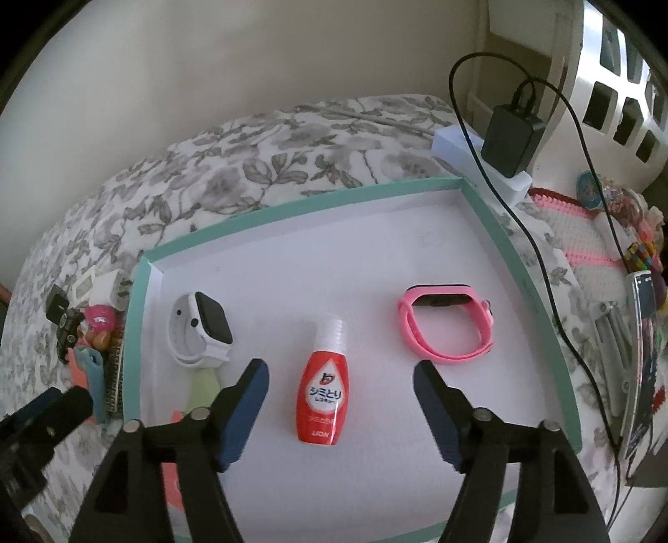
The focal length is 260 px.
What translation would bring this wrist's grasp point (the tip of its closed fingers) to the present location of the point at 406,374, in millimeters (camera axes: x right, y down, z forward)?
(40, 12, 19)

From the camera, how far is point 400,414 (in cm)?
13.8

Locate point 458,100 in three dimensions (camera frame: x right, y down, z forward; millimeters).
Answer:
(242, -391, 365)

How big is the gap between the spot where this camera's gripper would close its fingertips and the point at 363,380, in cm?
2.9

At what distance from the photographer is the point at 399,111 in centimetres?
30.2

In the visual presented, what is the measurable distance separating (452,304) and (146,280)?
24.4 centimetres

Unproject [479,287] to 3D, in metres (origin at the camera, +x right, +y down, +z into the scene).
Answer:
(0.103, -0.005, 0.169)

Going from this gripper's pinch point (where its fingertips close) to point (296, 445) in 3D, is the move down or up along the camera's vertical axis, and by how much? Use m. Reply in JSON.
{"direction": "down", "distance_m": 0.053}

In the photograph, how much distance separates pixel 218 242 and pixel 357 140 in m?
0.197

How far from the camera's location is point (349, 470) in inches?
4.91

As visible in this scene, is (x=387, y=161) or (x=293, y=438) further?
(x=387, y=161)

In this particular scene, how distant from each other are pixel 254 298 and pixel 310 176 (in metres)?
0.140

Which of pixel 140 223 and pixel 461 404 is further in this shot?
pixel 140 223

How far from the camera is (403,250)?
0.614 feet

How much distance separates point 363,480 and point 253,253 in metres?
0.181

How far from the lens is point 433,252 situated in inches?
7.26

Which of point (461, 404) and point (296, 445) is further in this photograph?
point (296, 445)

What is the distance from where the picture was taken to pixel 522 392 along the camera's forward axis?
0.132 meters

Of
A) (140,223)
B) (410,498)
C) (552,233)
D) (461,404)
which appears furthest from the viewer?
(140,223)

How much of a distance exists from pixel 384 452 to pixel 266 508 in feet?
0.275

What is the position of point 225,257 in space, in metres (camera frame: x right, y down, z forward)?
(-0.095, -0.031, 0.199)

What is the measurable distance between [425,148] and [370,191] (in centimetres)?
13.3

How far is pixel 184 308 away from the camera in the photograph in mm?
168

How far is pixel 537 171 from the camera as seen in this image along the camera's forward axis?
21.1cm

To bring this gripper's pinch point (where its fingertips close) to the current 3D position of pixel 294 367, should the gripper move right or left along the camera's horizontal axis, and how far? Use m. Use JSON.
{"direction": "left", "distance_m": 0.029}

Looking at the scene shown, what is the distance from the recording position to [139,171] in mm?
319

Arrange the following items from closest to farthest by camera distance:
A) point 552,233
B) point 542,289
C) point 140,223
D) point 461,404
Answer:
1. point 461,404
2. point 542,289
3. point 552,233
4. point 140,223
